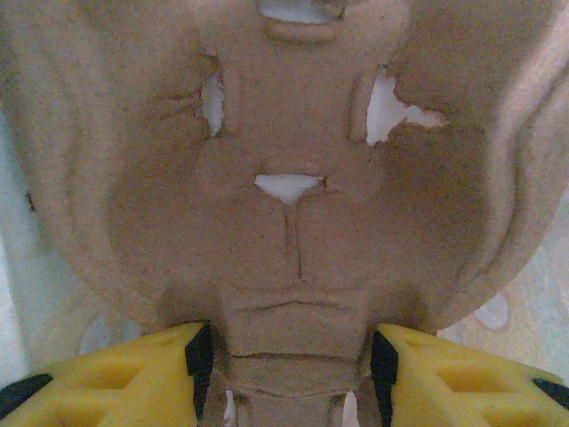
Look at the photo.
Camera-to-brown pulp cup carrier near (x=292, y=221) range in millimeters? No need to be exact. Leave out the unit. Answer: 100
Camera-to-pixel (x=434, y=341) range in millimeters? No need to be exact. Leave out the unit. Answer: 77
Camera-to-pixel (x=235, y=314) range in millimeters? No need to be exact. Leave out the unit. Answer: 84
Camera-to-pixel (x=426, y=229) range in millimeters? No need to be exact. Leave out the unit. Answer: 93
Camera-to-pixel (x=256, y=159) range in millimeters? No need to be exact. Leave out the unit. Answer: 106
